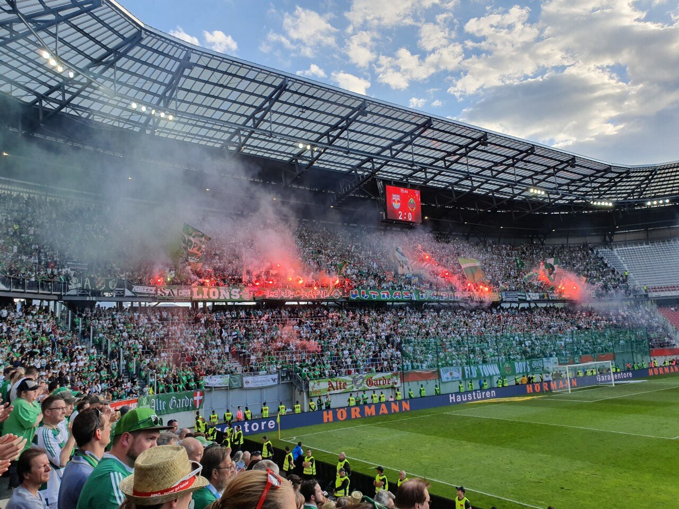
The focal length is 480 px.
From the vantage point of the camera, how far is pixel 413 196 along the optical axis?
38.8 meters

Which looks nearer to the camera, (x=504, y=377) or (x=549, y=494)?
(x=549, y=494)

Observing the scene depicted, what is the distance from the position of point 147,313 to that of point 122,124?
11.6 meters

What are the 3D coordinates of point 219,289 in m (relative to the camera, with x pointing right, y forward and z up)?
(-7.84, 31.27, -2.31)

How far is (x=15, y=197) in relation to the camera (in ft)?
88.8

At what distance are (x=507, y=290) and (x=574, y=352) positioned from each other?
11415mm

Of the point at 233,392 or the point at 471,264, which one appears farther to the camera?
the point at 471,264

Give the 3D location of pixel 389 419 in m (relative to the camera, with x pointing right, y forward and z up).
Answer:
(2.65, 25.23, -8.74)

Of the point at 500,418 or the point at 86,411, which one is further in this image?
the point at 500,418

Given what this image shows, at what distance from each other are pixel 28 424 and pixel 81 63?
22.9 metres

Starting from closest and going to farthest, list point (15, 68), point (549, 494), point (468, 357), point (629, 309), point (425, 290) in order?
point (549, 494)
point (15, 68)
point (468, 357)
point (425, 290)
point (629, 309)

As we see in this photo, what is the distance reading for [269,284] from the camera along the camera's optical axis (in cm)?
3384

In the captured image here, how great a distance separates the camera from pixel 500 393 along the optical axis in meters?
31.2

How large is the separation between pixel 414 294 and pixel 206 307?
17.4 meters

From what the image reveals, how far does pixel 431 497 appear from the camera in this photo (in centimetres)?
1055

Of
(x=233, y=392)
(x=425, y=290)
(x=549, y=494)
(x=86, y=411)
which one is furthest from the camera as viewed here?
(x=425, y=290)

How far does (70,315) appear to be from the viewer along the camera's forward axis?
24.8 metres

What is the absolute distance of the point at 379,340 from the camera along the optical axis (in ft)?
115

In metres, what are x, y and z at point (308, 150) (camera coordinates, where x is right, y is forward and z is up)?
(-2.19, 33.62, 7.35)

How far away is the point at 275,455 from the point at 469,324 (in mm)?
29041

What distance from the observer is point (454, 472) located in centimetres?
1474

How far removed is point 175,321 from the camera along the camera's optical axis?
29.3 metres

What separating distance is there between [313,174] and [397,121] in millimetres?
10000
